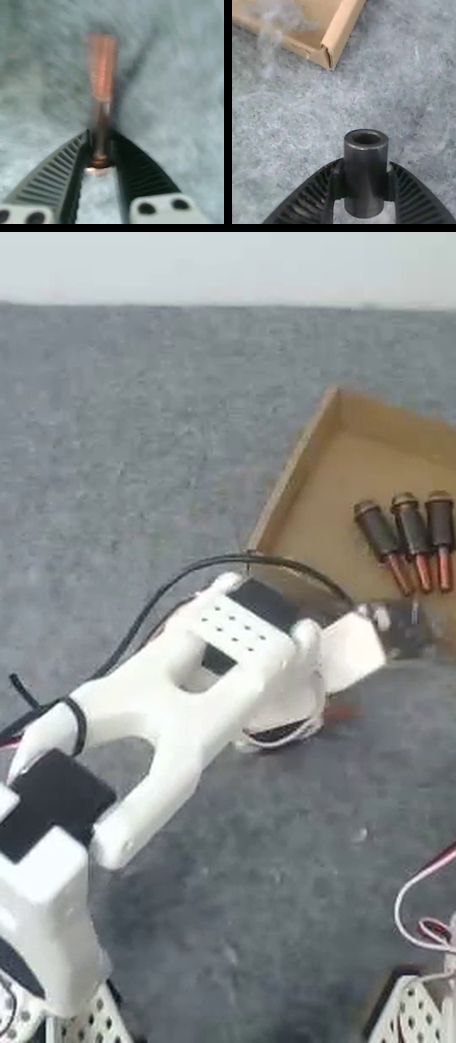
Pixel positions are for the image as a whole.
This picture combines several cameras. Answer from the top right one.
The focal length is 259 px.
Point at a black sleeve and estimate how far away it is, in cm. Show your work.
Location: (365, 168)
Opposite edges: (366, 129), (366, 217)
Size in pixels = 217 − 129 = 88 px
Actual size ≈ 4.1 cm
Distance = focal length × actual size / size in pixels = 259 × 4.1 / 88 = 12.1 cm
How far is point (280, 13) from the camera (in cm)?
11.4
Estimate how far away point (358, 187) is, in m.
0.116
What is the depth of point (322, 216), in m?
0.091
